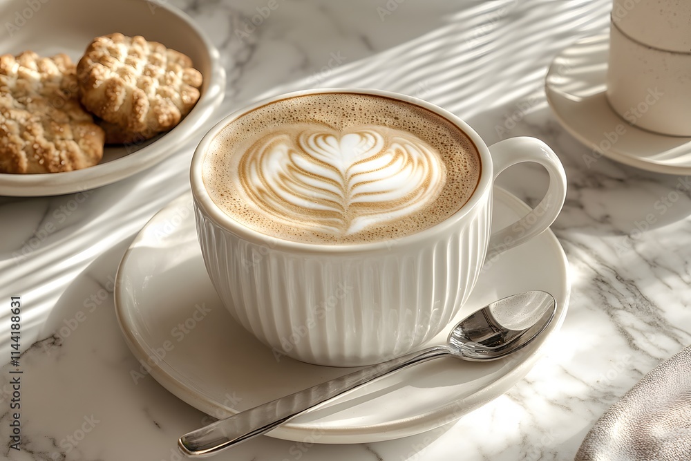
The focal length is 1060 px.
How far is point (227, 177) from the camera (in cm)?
35.8
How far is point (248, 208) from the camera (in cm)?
34.7
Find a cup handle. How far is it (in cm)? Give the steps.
Location: (547, 204)
Edge pixels: (522, 242), (533, 137)
Size in pixels = sqrt((533 - 522)^2 + (242 - 137)^2) = 106 px
Physical size: about 3.7 cm
Distance = focal length * physical size / size in pixels = 1060 * 3.7 / 106 = 37.0 cm
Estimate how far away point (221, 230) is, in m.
0.336
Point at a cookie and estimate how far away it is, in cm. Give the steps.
Location: (136, 84)
Edge pixels: (77, 66), (195, 102)
Size in pixels = sqrt((195 - 77)^2 + (102 - 66)^2) = 123 px
Physical size: about 5.5 cm
Distance = focal length * physical size / size in pixels = 1060 * 5.5 / 123 = 47.4 cm
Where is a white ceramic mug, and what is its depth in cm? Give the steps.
Location: (364, 274)
Edge pixels: (223, 299), (557, 213)
Size in pixels = sqrt((557 - 223)^2 + (299 - 213)^2) = 345 px
Physical size: about 11.1 cm
Distance = focal length * physical size / size in pixels = 1060 * 11.1 / 345 = 34.1 cm
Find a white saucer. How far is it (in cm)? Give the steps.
Location: (256, 372)
Edge pixels: (121, 327), (536, 354)
Size in pixels = sqrt((536 - 121)^2 + (354 - 327)^2) = 416 px
Physical size: about 14.1 cm
Distance = focal length * physical size / size in pixels = 1060 * 14.1 / 416 = 35.9 cm
